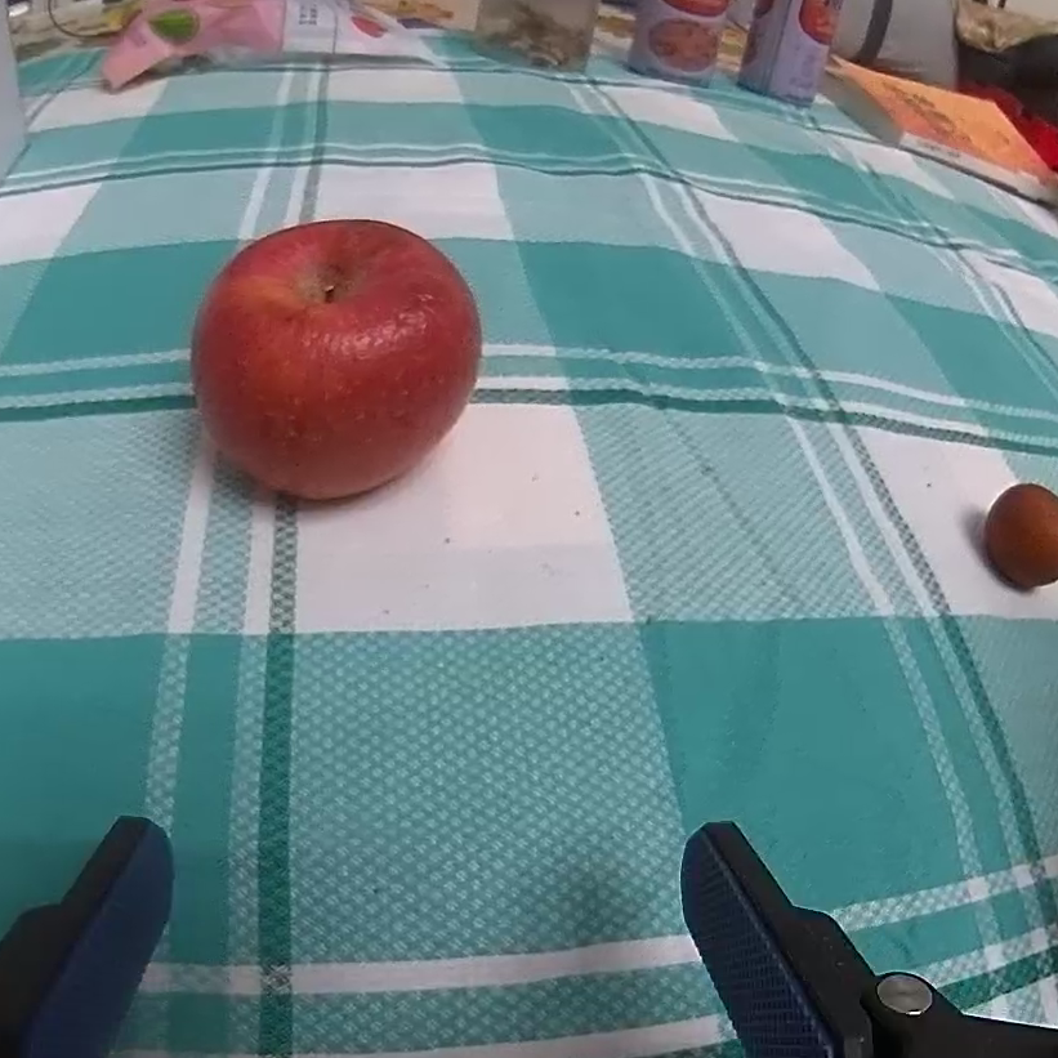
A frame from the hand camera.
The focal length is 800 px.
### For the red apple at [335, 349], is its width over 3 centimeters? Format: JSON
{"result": true}

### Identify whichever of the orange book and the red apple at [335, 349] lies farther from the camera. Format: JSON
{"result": "orange book"}

